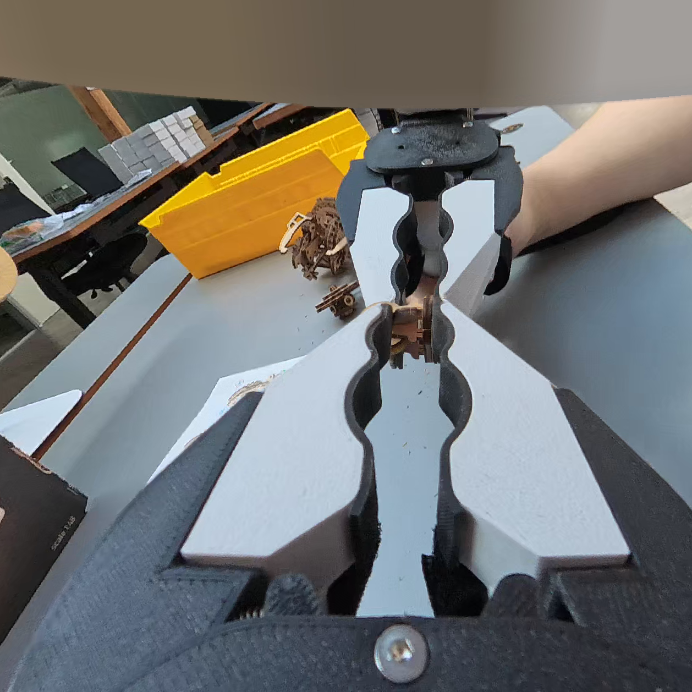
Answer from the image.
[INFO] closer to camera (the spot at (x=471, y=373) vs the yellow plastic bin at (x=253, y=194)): The spot at (x=471, y=373).
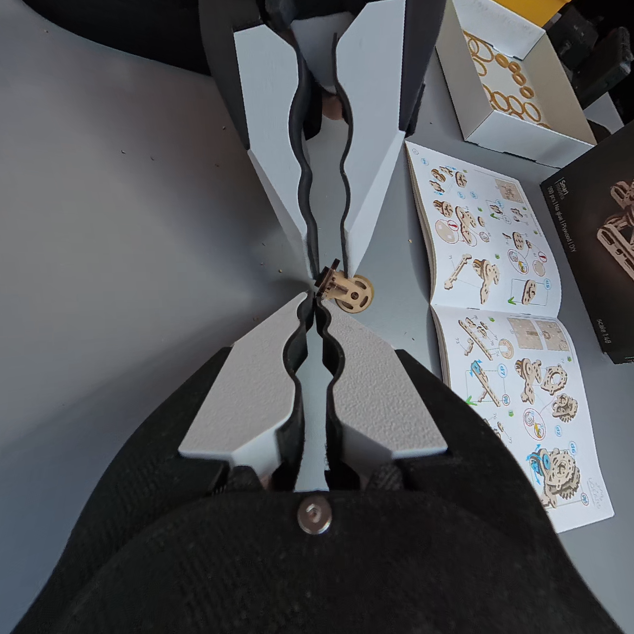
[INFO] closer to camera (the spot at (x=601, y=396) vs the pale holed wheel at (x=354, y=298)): The pale holed wheel at (x=354, y=298).
